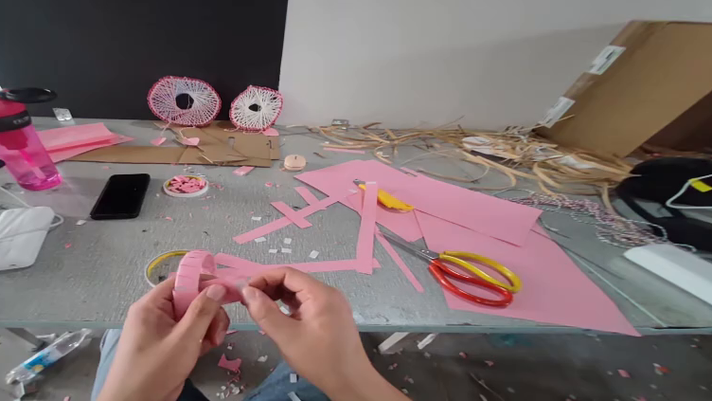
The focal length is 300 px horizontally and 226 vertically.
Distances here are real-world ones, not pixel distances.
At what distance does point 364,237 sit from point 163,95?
29.68 inches

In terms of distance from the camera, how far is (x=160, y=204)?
47.2 cm

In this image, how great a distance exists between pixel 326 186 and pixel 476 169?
408mm

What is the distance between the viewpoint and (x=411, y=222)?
587mm

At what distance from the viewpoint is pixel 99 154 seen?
22.74 inches

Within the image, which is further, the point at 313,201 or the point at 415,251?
the point at 313,201

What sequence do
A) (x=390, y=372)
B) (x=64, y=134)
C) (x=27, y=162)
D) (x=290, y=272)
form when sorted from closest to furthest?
(x=290, y=272) → (x=27, y=162) → (x=64, y=134) → (x=390, y=372)

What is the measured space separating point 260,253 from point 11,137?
19.75 inches

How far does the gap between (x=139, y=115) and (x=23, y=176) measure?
87.7cm

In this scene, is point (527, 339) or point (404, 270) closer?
point (404, 270)

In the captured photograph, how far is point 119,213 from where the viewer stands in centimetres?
42.0

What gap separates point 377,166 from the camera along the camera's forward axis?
30.87 inches

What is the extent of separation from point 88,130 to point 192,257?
793mm

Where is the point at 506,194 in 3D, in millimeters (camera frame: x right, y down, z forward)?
(304, -12, 780)

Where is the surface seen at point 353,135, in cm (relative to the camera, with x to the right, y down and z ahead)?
(-1.3, -25.4, 95.7)

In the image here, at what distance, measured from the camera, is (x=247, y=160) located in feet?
2.214

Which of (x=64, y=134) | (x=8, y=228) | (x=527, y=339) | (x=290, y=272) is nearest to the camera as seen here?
(x=290, y=272)

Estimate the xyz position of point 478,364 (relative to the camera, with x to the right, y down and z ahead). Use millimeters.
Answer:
(447, 827, 1284)

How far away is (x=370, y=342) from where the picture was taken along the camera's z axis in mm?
1203

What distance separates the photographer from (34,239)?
30.6 centimetres

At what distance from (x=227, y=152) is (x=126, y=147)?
260 mm

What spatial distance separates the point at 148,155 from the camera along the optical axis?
611 millimetres

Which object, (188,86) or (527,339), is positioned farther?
(527,339)
